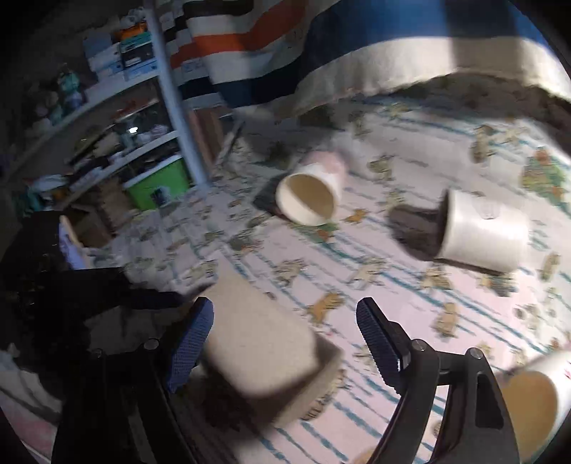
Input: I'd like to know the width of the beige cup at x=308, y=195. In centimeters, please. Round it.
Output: About 8 cm.
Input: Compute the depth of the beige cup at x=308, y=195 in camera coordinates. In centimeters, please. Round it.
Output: About 32 cm.
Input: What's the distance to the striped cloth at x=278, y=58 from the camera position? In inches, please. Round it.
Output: About 11 in.
